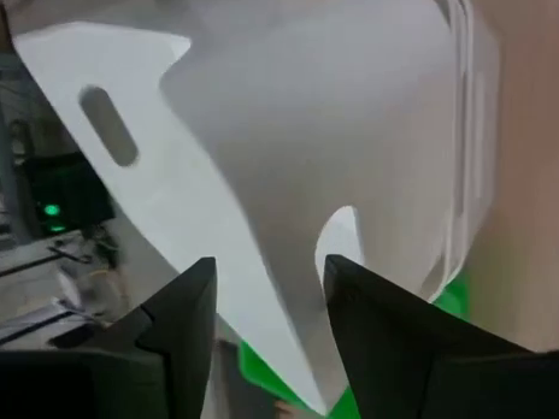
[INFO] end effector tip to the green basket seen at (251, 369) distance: 219 mm.
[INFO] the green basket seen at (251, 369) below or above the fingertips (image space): Below.
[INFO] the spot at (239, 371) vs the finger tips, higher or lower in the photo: Lower.
